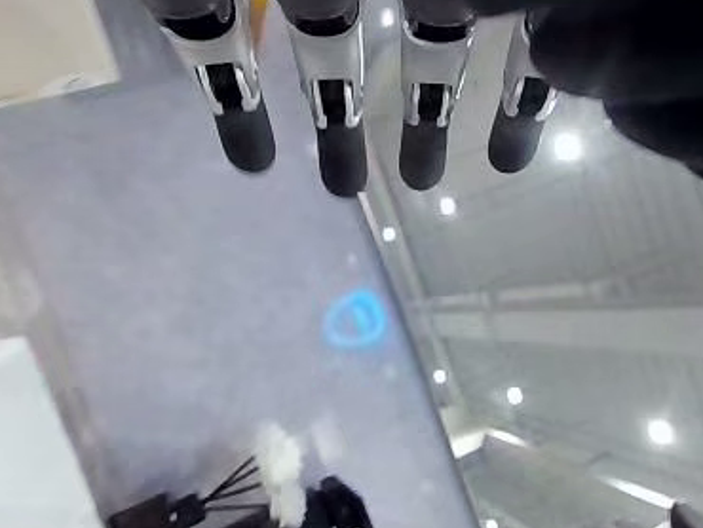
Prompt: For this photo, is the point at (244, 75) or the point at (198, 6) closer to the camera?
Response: the point at (198, 6)

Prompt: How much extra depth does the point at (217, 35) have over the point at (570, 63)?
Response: 7.1 cm

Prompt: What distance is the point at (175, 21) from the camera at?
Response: 12.2 cm

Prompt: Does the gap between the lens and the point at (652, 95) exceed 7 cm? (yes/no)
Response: no

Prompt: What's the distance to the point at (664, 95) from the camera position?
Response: 5.5 cm

